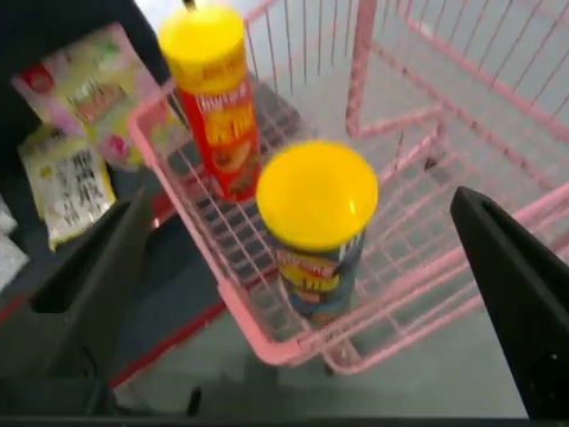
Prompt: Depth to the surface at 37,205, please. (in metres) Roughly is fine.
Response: 0.65 metres

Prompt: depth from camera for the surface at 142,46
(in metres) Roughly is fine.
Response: 0.73 metres

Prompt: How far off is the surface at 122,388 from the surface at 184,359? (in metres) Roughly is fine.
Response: 0.18 metres

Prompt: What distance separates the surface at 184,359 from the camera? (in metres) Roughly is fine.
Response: 0.99 metres

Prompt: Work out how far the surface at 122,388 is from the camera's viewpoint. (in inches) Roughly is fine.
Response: 39 inches

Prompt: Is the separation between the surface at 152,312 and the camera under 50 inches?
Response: yes

